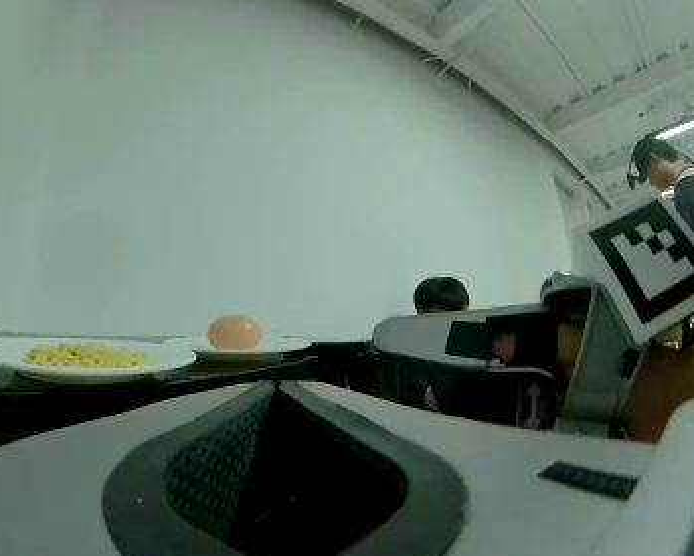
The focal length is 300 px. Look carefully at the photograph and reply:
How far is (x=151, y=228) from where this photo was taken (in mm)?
751

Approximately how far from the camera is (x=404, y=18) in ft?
4.523

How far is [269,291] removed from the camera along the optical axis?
3.160ft

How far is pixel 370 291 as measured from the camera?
1.202m

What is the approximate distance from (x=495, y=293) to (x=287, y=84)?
1.563 m

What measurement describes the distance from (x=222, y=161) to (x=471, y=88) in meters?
2.068

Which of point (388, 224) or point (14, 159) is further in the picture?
point (388, 224)

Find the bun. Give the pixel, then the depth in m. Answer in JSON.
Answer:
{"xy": [236, 331], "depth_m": 0.268}

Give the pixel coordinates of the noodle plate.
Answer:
(80, 359)

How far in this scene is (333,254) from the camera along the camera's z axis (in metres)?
1.120

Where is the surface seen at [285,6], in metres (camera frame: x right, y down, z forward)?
(-0.242, -1.372, 1.123)

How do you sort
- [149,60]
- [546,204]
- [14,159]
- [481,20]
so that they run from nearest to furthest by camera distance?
1. [14,159]
2. [149,60]
3. [481,20]
4. [546,204]

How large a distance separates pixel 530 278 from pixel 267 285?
6.193 feet

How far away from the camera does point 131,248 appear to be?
714mm

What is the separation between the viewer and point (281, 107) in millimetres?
1051

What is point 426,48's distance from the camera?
1577 millimetres

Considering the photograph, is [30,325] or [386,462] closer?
[386,462]

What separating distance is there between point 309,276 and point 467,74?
6.192 feet

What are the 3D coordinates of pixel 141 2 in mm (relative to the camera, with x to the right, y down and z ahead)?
(-785, -1122, 705)
